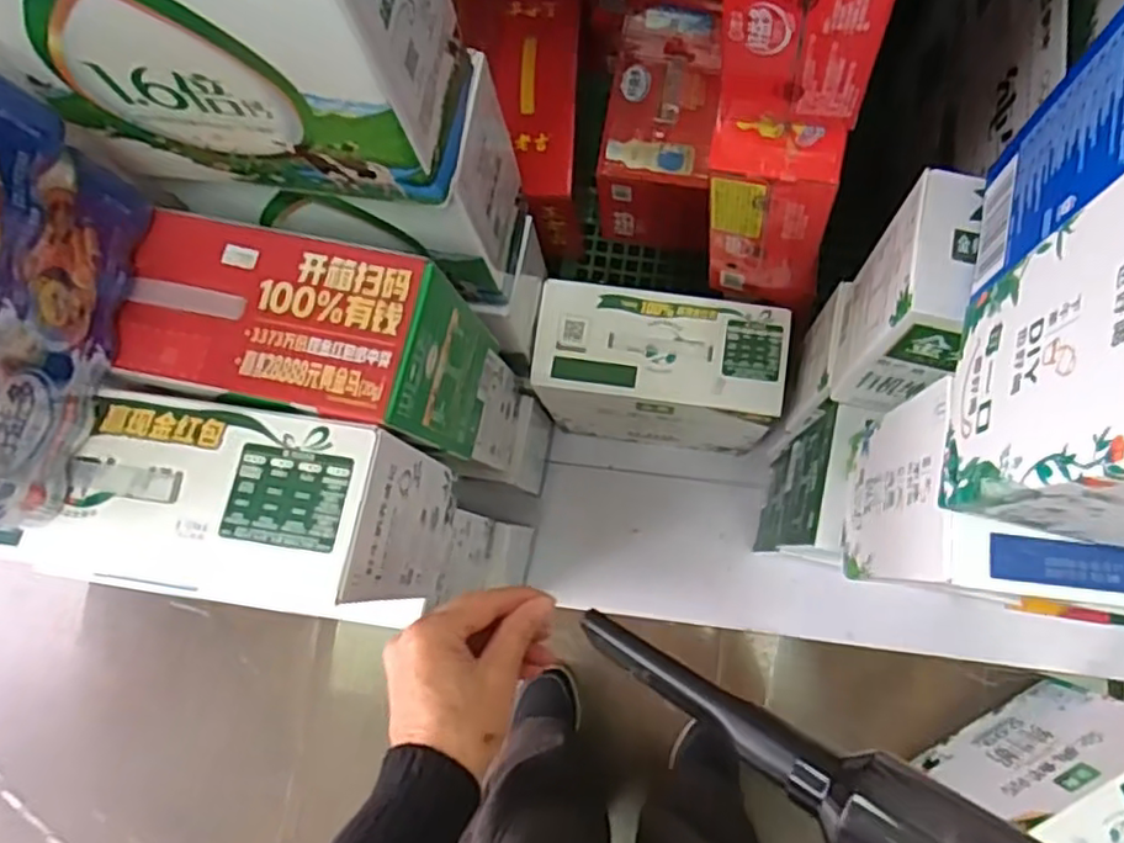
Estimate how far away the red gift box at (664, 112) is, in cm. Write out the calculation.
Edge pixels: (667, 1), (647, 247)
Real size ≈ 33.4 cm
Apparent size = √((667 − 647)² + (247 − 1)²) = 247 px
Focal length ≈ 770 px
Distance = focal length × real size / apparent size = 770 × 33.4 / 247 = 104.1 cm
